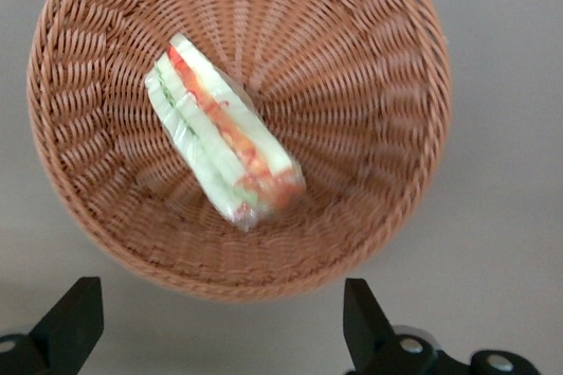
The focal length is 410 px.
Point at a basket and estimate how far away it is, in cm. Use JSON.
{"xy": [381, 20], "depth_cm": 29.0}
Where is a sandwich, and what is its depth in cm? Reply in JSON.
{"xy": [223, 134], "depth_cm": 23.8}
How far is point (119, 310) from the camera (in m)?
0.402
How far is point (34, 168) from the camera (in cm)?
36.3
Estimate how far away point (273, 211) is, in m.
0.234
